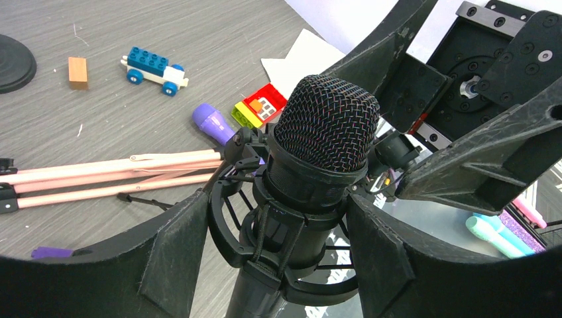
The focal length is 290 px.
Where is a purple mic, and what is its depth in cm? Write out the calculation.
Position in the image: (209, 120)
Edge pixels: (204, 132), (221, 115)
Size in pixels = √((221 − 204)² + (132 − 115)²) = 24 px
Actual size ≈ 4.4 cm
Distance from the camera = focal length × actual size / size in pixels = 290 × 4.4 / 24 = 53.2 cm
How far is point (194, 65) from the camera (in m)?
0.610
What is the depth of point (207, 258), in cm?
45.9
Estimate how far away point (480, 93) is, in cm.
17.7
